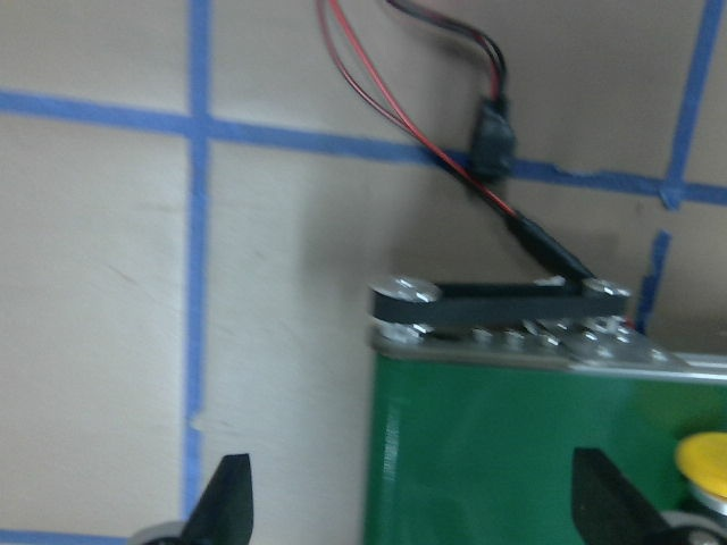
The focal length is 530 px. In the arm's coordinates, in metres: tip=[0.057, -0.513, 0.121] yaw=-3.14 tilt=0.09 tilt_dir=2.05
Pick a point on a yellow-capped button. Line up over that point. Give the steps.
Yellow-capped button: at (702, 451)
Spot straight below the gripper: (389, 375)
Gap right in the picture ≈ 0.140 m
Gap up in the picture ≈ -0.039 m
Picture right, in the arm's axes = (cos(yaw), sin(yaw)) = (cos(-3.14), sin(-3.14)) = (-1.000, -0.002)
Picture up, in the arm's axes = (-sin(yaw), cos(yaw)) = (0.002, -1.000)
Move = gap right × picture right + gap up × picture up = 0.140 × (-1.000, -0.002) + (-0.039) × (0.002, -1.000) = (-0.140, 0.039) m
Goal = tip + move = (0.057, -0.513) + (-0.140, 0.039) = (-0.083, -0.474) m
Length of the move = √((-0.140)² + 0.039²) = 0.145 m
Lined up before moving (within 0.02 m)? 0.145 ≥ 0.02, so no
